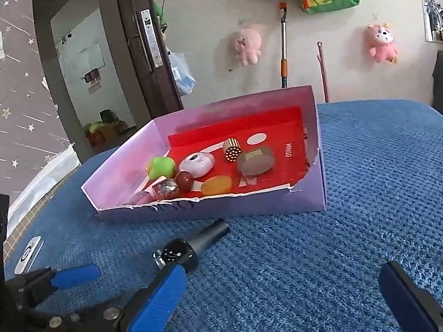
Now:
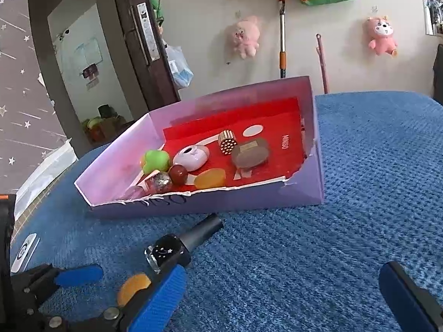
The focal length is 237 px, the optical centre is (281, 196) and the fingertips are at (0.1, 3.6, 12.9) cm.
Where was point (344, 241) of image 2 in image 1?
[346, 245]
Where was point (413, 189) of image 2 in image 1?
[411, 196]
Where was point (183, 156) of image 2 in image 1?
[188, 163]
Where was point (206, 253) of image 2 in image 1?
[214, 256]
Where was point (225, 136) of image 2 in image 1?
[230, 144]
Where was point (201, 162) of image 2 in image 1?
[207, 169]
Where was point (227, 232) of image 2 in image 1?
[233, 237]
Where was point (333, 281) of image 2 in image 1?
[336, 283]
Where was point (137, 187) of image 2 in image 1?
[144, 192]
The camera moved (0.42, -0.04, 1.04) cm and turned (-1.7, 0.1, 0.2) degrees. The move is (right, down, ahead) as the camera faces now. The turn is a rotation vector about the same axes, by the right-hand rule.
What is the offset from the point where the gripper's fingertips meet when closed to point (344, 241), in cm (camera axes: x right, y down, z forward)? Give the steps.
Match in image 1: (346, 245)
Lens distortion: small
Without the rotation = (346, 245) rotated by (1.7, -0.1, -0.2) degrees = (345, 237)
Parallax in y = 237 - 241 = -4 px, too small to triangulate
Depth ≈ 17.9 cm
Right of the camera ≈ 5.0 cm
Down from the camera ≈ 3.6 cm
Offset = (right, down, depth) - fingertips = (5.0, 3.6, 17.9) - (0.1, 3.6, 12.9) = (4.9, 0.0, 5.0) cm
Between the fingers? no
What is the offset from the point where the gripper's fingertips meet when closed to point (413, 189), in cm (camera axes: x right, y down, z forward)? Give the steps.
Match in image 1: (411, 196)
Lens distortion: too large to triangulate
Depth ≈ 20.5 cm
Right of the camera ≈ 12.9 cm
Down from the camera ≈ -0.6 cm
Offset = (right, down, depth) - fingertips = (12.9, -0.6, 20.5) - (0.1, 3.6, 12.9) = (12.8, -4.2, 7.6) cm
Between the fingers? no
